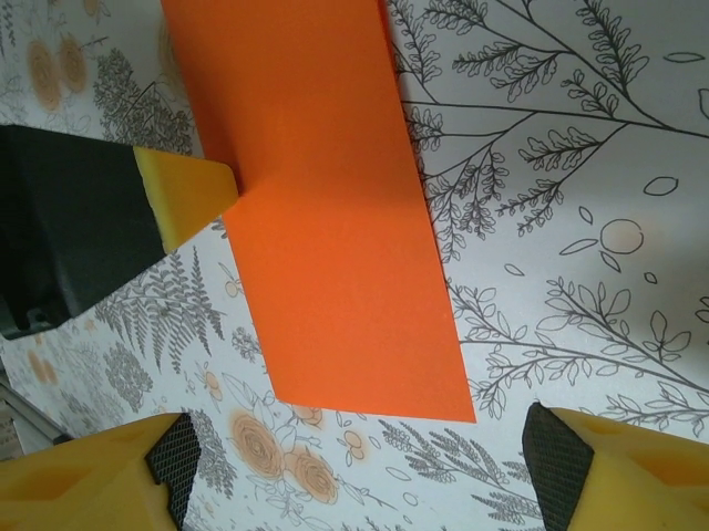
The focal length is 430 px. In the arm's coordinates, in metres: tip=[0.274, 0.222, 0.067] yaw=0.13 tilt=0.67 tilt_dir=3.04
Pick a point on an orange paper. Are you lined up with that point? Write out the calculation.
Orange paper: at (291, 83)
Spot straight below the gripper: (468, 335)
Offset right in the picture ≈ -0.066 m
Offset up in the picture ≈ 0.078 m
Picture right, in the arm's axes = (cos(yaw), sin(yaw)) = (cos(0.13), sin(0.13)) = (0.992, 0.130)
Picture up, in the arm's axes = (-sin(yaw), cos(yaw)) = (-0.130, 0.992)
Move = offset right * picture right + offset up * picture up = -0.066 * (0.992, 0.130) + 0.078 * (-0.130, 0.992) = (-0.076, 0.069) m
New position = tip + move = (0.274, 0.222) + (-0.076, 0.069) = (0.198, 0.291) m
Length of the move = sqrt((-0.076)^2 + 0.069^2) = 0.103 m
Lined up (within 0.02 m)? 0.103 >= 0.02, so no
